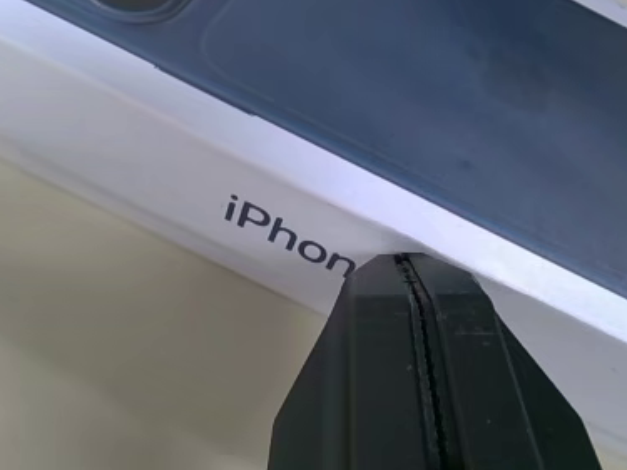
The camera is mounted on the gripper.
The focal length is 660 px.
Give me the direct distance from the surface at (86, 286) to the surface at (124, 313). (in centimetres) Estimated: 0.9 centimetres.
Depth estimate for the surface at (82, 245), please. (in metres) 0.124 metres, roughly.
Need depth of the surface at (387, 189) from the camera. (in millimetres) That's 96 millimetres.
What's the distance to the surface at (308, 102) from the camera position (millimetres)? 101 millimetres, roughly.
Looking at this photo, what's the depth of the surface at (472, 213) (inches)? It's roughly 3.9 inches from the lens.
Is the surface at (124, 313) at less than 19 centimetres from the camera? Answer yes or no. yes
